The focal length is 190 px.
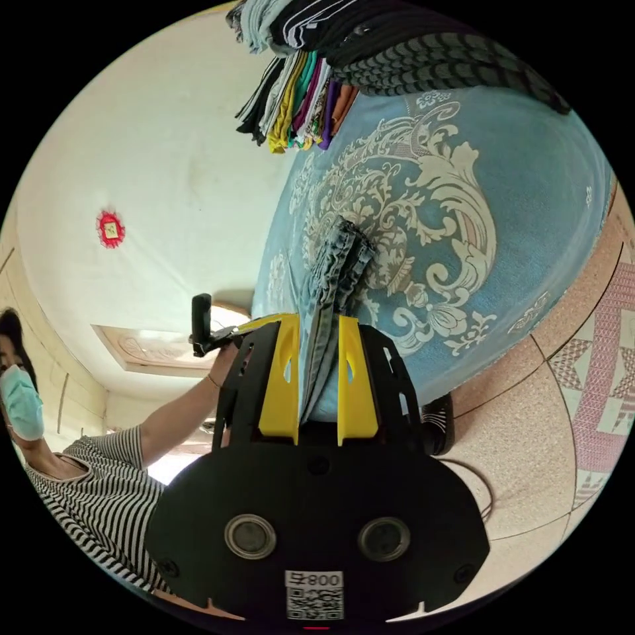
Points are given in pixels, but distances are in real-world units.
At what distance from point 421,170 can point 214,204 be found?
1.04 m

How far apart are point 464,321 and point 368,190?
231 millimetres

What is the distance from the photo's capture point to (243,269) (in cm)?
117.3

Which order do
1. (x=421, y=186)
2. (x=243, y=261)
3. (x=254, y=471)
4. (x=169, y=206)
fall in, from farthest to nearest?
(x=243, y=261) → (x=169, y=206) → (x=421, y=186) → (x=254, y=471)

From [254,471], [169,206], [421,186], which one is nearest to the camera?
[254,471]

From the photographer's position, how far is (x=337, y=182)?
34.0 cm

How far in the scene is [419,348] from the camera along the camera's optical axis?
185mm

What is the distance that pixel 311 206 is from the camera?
0.45 m

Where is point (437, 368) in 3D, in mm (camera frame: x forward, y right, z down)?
(196, 144, 57)

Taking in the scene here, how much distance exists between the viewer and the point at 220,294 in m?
1.29

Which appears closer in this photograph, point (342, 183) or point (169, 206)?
point (342, 183)

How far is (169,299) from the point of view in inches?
46.98

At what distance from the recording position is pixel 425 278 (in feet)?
0.52

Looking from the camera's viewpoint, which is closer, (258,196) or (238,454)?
(238,454)

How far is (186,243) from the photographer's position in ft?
2.97

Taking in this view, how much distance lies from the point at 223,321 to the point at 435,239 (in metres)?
1.61

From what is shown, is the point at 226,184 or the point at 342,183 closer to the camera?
the point at 342,183

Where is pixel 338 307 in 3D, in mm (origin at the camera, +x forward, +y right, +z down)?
(245, 25, -19)

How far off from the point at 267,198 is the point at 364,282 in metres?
0.92

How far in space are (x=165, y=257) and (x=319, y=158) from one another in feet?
3.66

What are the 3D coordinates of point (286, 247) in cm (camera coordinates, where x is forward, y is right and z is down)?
(61.6, -11.5, -26.3)

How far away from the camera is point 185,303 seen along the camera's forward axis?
1.27 m

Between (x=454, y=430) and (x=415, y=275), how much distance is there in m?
0.83
